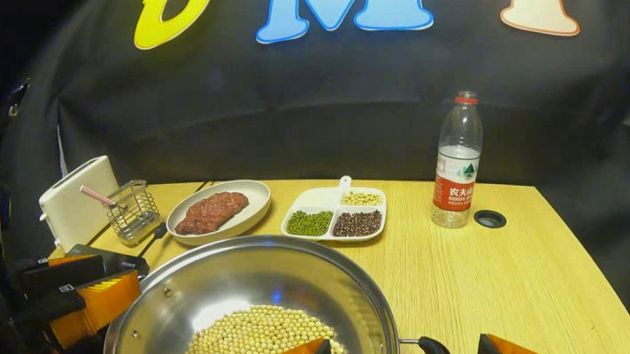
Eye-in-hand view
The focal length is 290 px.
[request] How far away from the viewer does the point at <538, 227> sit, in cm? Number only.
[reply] 34.0
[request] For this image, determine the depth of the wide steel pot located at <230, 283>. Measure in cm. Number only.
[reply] 29.1
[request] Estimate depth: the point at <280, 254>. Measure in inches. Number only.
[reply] 11.3
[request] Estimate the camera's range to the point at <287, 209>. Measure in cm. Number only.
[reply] 52.2
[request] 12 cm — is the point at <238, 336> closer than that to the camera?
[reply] no
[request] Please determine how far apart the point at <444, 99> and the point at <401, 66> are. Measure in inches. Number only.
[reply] 4.3
